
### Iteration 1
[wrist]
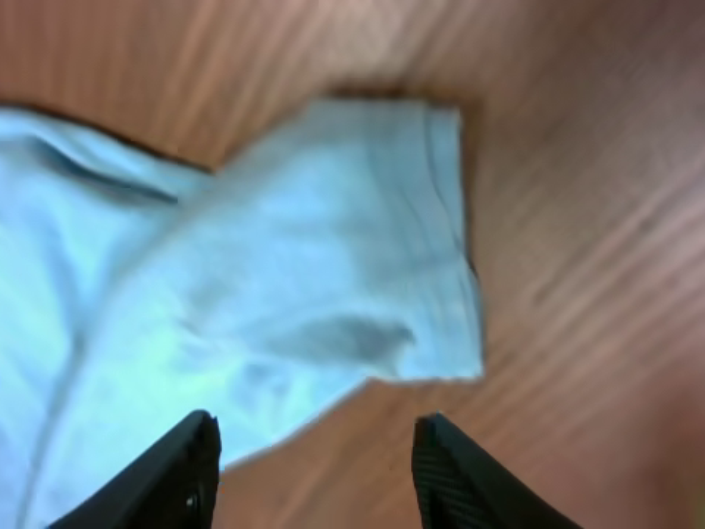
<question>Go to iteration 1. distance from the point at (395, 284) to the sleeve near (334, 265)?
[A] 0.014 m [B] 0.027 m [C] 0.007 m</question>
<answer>B</answer>

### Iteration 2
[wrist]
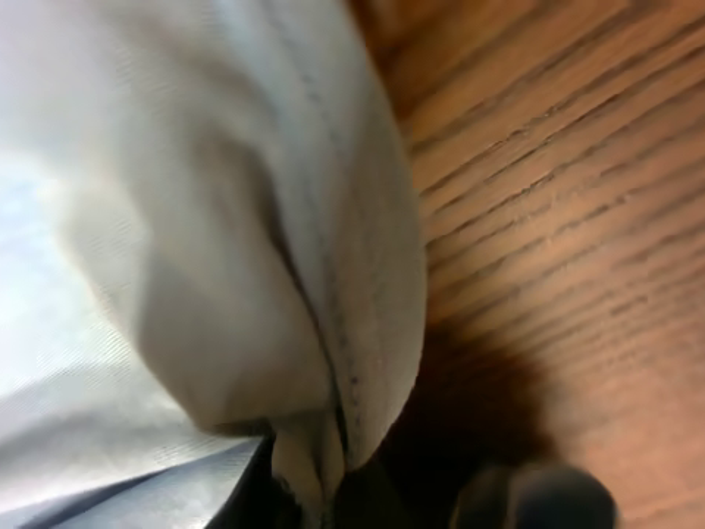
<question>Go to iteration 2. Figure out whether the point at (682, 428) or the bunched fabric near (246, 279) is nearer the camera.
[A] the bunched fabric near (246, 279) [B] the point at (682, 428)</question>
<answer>A</answer>

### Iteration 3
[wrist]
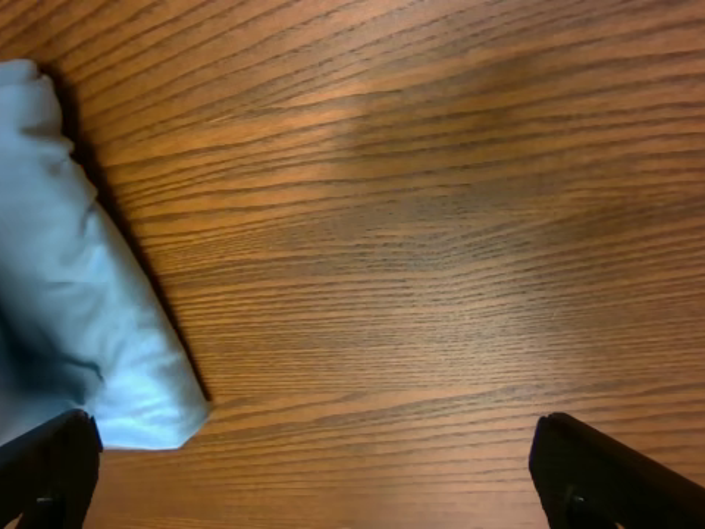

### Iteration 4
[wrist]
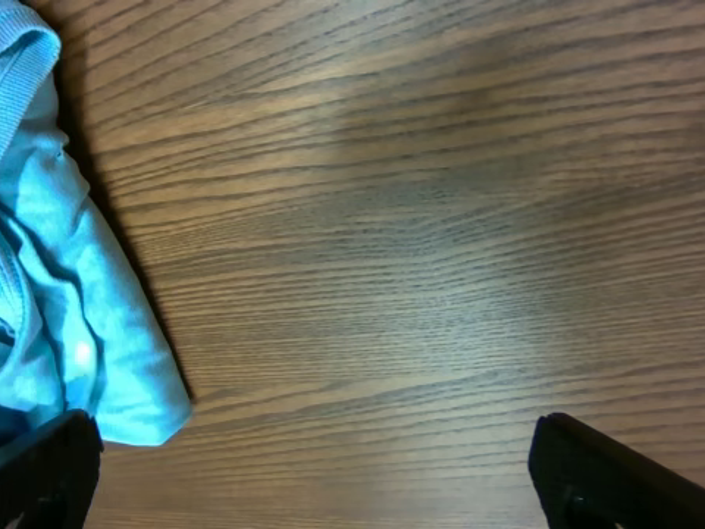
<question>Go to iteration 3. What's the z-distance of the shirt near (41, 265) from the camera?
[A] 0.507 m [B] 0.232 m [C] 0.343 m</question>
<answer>B</answer>

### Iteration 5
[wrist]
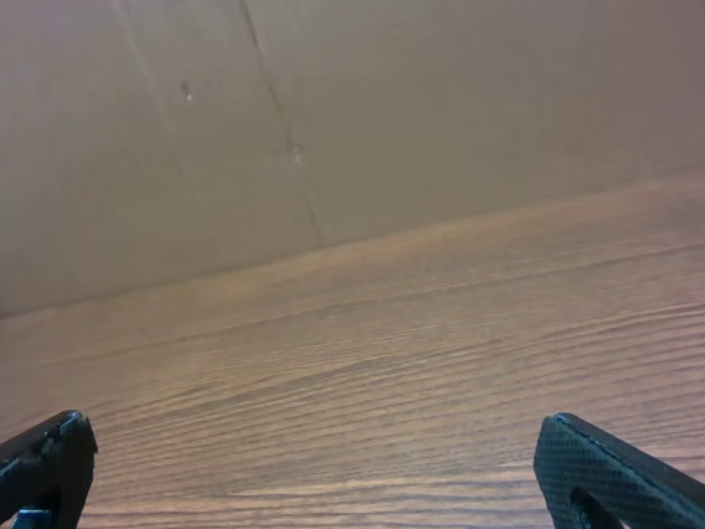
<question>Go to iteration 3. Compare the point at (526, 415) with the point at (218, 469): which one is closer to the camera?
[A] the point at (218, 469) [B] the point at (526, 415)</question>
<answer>B</answer>
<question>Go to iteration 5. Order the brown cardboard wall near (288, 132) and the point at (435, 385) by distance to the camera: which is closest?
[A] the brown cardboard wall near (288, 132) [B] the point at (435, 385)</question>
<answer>B</answer>
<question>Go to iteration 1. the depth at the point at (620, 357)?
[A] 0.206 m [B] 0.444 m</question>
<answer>A</answer>
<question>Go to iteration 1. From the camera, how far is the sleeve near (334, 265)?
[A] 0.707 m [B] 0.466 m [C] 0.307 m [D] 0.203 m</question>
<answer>D</answer>
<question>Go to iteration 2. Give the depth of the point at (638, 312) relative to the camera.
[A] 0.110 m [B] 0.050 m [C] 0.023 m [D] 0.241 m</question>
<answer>A</answer>
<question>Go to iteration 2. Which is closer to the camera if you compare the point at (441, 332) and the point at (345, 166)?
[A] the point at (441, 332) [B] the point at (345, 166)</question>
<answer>B</answer>
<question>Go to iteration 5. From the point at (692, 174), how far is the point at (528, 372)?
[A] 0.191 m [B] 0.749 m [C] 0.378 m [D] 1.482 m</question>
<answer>C</answer>
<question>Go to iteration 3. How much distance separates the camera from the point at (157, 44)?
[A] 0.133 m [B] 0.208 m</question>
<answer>B</answer>
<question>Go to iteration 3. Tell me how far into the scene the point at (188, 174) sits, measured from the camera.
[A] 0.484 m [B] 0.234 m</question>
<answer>B</answer>
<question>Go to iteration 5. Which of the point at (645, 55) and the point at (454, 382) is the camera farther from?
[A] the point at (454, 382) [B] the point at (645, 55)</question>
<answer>B</answer>
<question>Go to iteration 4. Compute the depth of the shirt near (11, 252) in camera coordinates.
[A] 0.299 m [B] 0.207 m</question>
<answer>B</answer>
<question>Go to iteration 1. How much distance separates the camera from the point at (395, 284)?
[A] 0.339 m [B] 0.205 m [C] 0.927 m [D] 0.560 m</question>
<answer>B</answer>
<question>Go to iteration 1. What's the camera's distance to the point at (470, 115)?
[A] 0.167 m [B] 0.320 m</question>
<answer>A</answer>
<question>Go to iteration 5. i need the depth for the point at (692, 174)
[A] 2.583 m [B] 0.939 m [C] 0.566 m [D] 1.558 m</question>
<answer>C</answer>
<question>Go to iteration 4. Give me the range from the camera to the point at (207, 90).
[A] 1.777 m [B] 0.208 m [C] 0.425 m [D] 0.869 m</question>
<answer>B</answer>
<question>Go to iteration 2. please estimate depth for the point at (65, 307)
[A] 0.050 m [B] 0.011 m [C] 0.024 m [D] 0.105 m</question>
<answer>D</answer>
